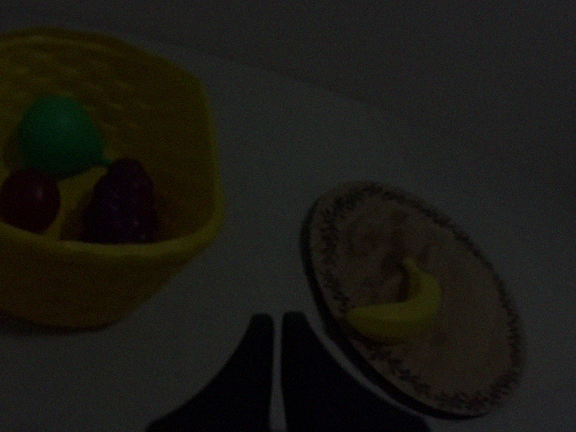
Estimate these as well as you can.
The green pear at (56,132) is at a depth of 31.2 cm.
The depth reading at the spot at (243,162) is 48.2 cm.
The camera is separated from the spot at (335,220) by 45.1 cm.
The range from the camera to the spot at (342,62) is 66.2 cm.
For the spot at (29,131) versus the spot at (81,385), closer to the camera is the spot at (81,385).
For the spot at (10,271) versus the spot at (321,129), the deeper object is the spot at (321,129).
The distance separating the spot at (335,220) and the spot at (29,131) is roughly 30.0 cm.
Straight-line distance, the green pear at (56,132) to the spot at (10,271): 15.2 cm.
